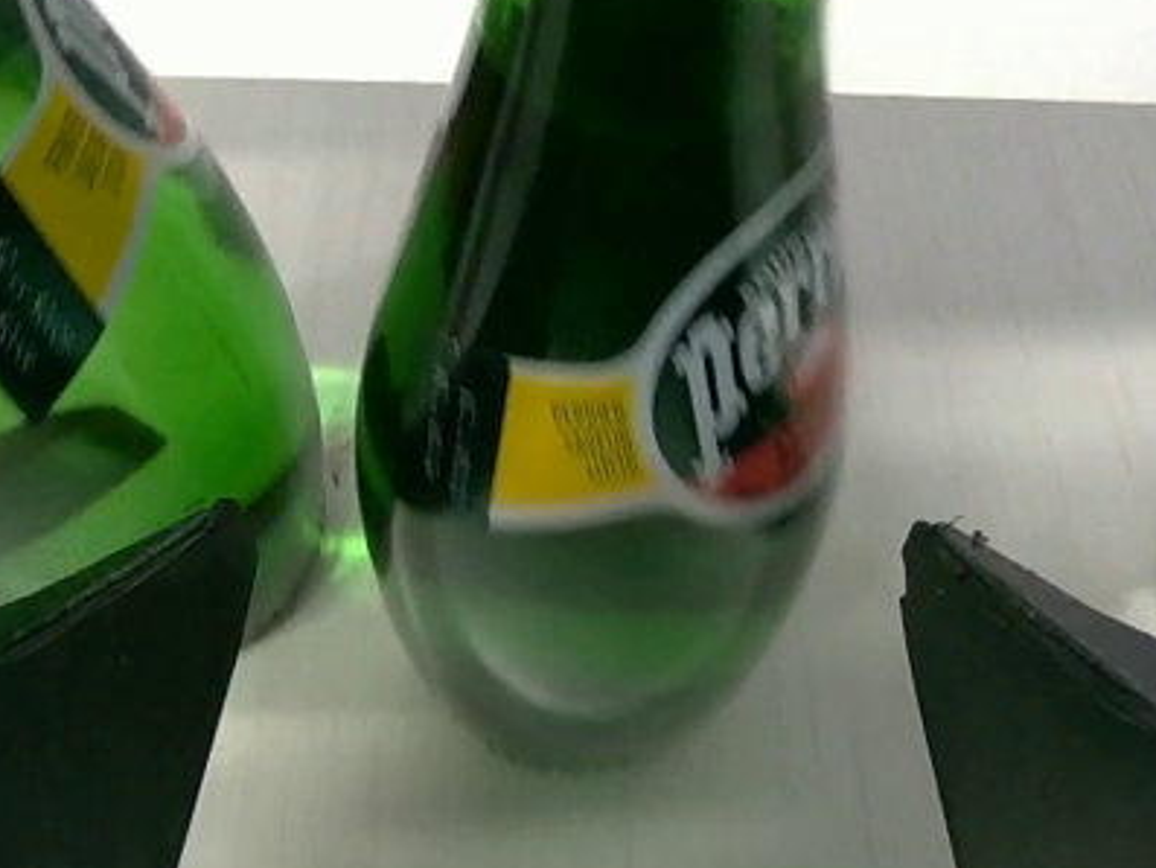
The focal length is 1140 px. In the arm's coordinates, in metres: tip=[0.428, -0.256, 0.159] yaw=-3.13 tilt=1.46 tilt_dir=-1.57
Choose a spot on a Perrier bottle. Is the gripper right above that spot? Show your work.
Perrier bottle: at (601, 391)
Going straight down, the gripper lands at: (573, 541)
Offset right in the picture ≈ 0.000 m
Offset up in the picture ≈ -0.007 m, ignoring height (the point only appears above the landing spot because of the viewpoint)
Picture right, in the arm's axes = (cos(yaw), sin(yaw)) = (cos(-3.13), sin(-3.13)) = (-1.000, -0.012)
Picture up, in the arm's axes = (-sin(yaw), cos(yaw)) = (0.012, -1.000)
Move = offset right × picture right + offset up × picture up = 0.000 × (-1.000, -0.012) + (-0.007) × (0.012, -1.000) = (0.000, 0.007) m
Target = tip + move = (0.428, -0.256) + (0.000, 0.007) = (0.428, -0.249) m
Length of the move = √(0.000² + 0.007²) = 0.007 m
Lined up (within 0.02 m)? 0.007 < 0.02, so yes
